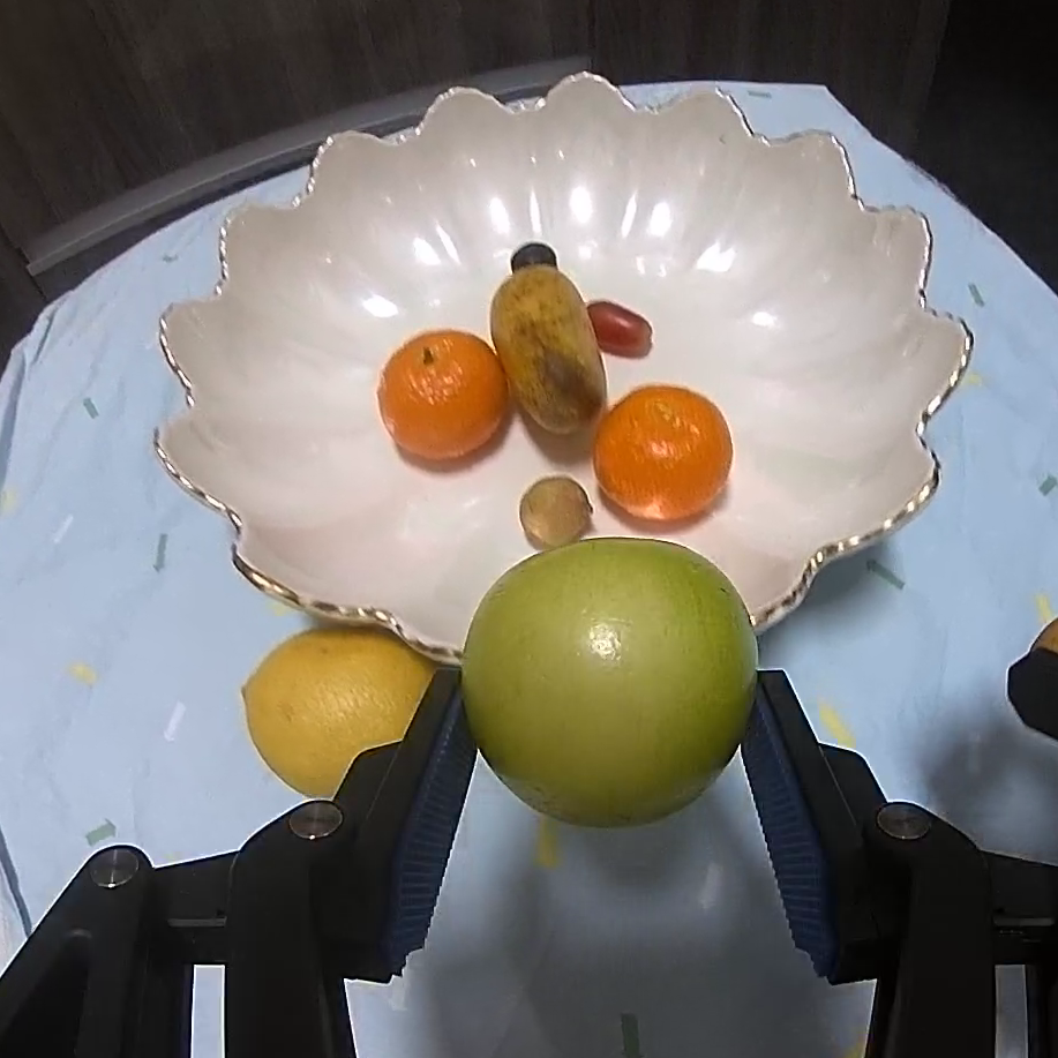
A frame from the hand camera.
The true width of the green fruit seen at (613, 658) is 0.044 metres.
The camera is separated from the green fruit seen at (613, 658) by 0.093 metres.
The range from the camera to the white scalloped bowl is 0.289 metres.
